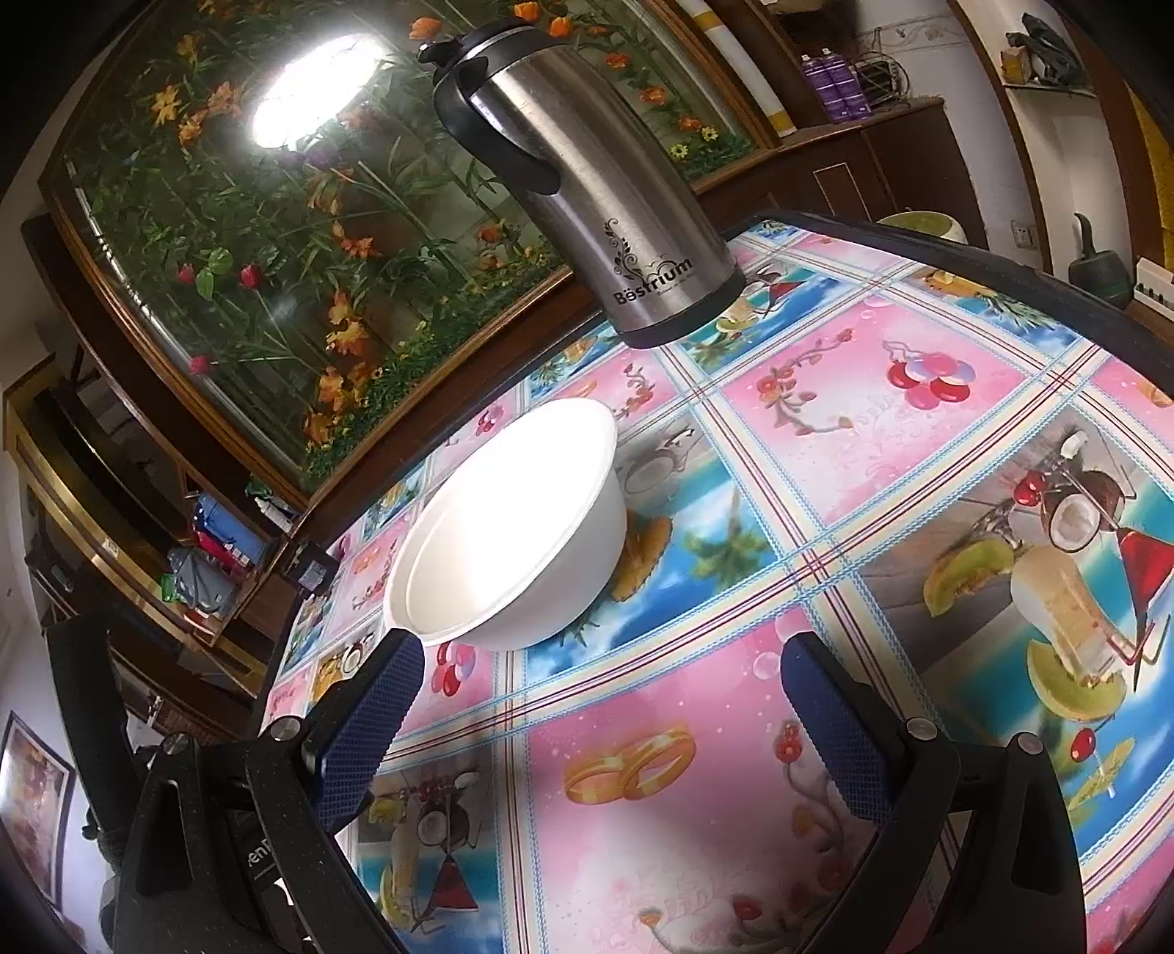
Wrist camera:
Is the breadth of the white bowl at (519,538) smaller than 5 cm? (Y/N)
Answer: N
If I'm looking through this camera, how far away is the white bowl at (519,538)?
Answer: Close to 26.0 cm.
